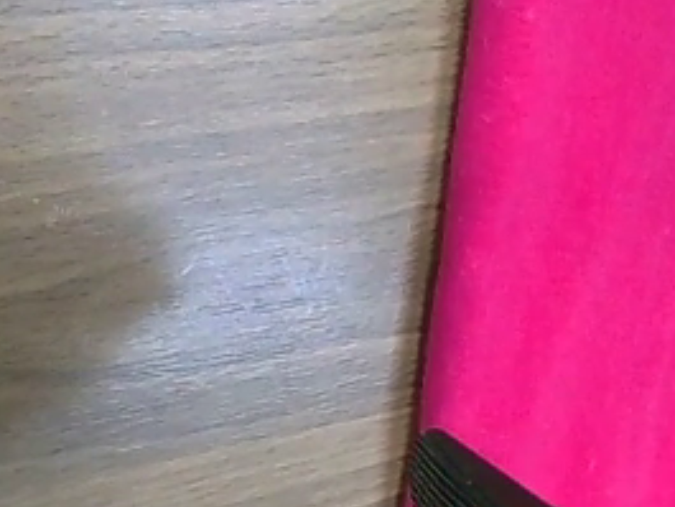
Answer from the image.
Query: Find the depth of the point at (564, 487). (in millimeters)
Result: 246
Query: Find the depth of the point at (413, 436). (in millimeters)
Result: 223
Query: Find the depth of the point at (42, 307). (in millimeters)
Result: 174
Query: Find the depth of the point at (187, 355). (in millimeters)
Result: 190
Query: Find the depth of the point at (592, 85). (in millimeters)
Result: 221
